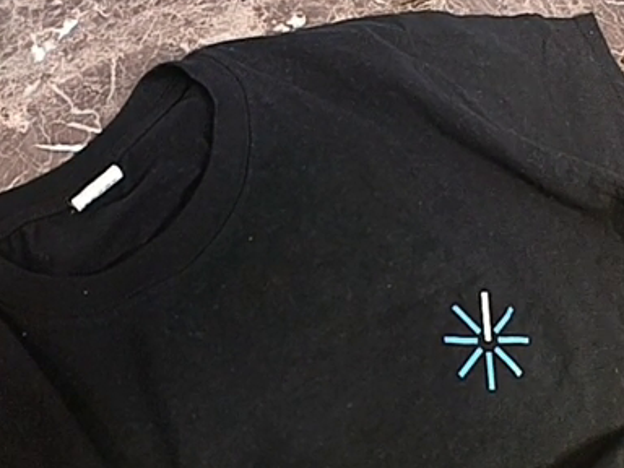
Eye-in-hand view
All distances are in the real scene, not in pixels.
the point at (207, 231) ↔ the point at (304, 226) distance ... 5.2 cm
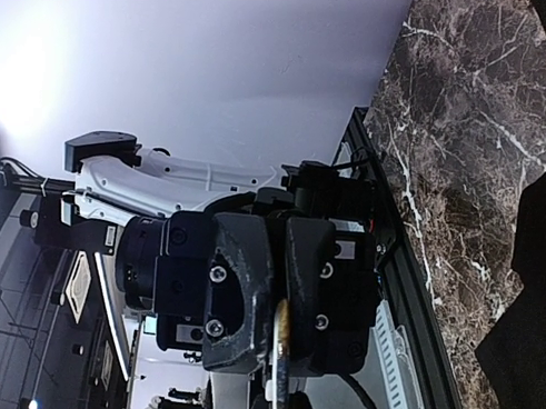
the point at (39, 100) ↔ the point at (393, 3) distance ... 65.5 cm
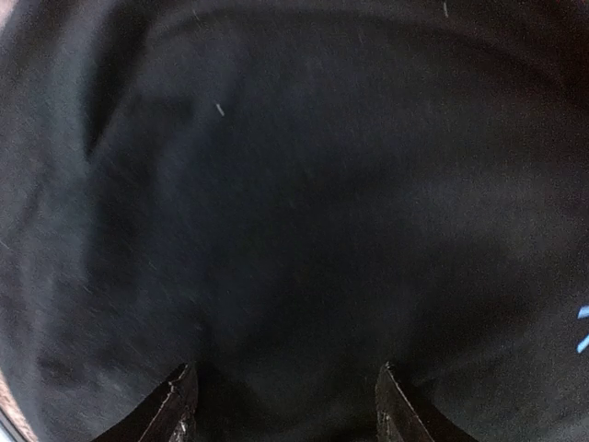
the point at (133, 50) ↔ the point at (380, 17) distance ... 9.4 cm
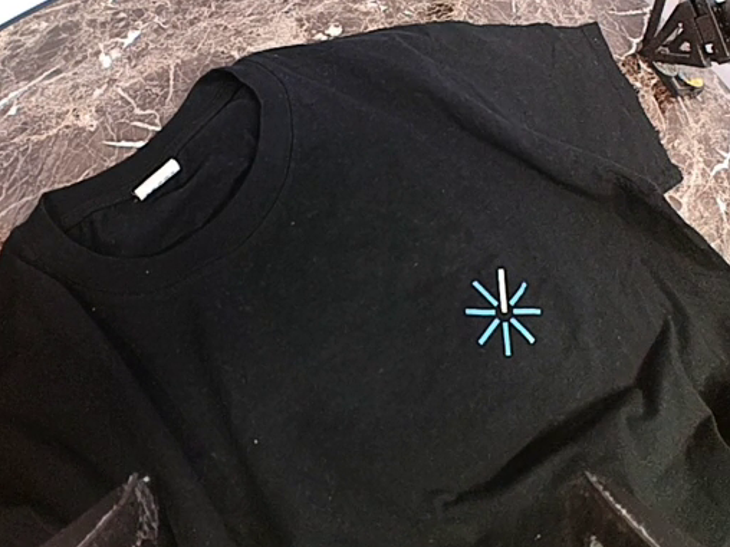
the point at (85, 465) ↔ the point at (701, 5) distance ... 58.7 cm
